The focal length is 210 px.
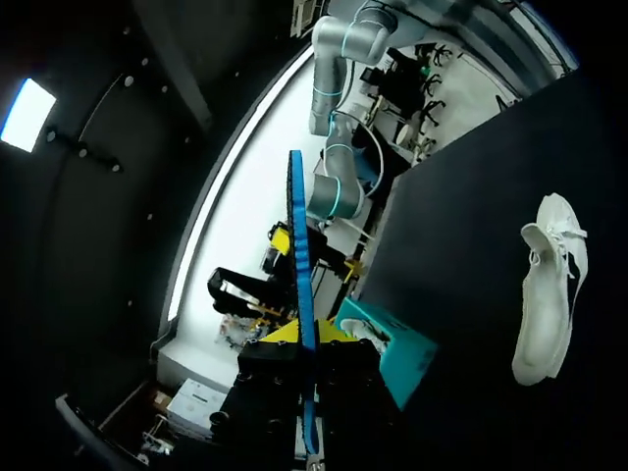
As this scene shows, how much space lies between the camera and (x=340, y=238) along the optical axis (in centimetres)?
328.0

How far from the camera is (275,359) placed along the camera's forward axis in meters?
0.072

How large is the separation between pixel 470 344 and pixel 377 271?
0.576m

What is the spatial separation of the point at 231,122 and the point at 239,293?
270.0cm

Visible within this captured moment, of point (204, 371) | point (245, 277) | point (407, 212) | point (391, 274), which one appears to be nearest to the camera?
point (391, 274)

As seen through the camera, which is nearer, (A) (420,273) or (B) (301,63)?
(A) (420,273)

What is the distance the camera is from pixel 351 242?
3295mm

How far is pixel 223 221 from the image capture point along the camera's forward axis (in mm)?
3142

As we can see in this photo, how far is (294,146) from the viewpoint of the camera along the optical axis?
129.31 inches

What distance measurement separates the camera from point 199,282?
3070 millimetres

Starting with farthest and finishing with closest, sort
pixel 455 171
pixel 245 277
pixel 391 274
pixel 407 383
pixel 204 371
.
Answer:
pixel 204 371, pixel 245 277, pixel 391 274, pixel 455 171, pixel 407 383

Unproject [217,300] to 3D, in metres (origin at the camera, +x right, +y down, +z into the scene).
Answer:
(-1.101, 0.701, 2.166)

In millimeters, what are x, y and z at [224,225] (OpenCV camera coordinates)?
(-1418, -248, 3138)

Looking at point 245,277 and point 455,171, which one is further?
point 245,277

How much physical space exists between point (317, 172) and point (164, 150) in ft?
7.818

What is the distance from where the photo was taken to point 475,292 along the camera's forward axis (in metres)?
0.322

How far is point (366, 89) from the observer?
11.029 feet

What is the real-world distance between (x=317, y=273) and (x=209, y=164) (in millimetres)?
2417

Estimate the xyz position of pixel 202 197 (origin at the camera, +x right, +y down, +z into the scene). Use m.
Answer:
(-1.637, -0.641, 2.754)

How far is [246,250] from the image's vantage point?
10.267ft

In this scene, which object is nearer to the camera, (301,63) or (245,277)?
(245,277)

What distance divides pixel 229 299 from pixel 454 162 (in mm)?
2359

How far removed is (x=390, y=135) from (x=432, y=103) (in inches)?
50.81
